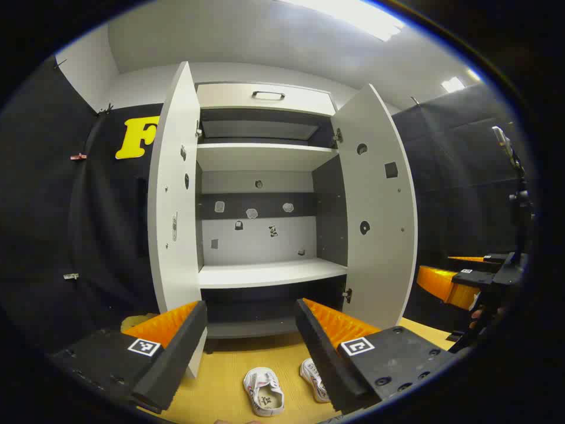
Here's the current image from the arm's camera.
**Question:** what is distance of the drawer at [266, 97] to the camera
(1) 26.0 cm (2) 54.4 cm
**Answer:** 2

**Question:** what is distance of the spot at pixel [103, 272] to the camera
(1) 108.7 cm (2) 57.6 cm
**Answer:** 2

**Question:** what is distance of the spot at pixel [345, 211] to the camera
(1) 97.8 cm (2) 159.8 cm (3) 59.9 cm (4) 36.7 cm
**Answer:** 3

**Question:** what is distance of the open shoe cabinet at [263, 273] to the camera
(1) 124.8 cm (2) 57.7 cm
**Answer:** 2

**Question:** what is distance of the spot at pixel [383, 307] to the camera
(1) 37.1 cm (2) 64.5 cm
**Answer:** 1

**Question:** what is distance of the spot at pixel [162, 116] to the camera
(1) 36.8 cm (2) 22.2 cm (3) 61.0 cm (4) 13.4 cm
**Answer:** 2

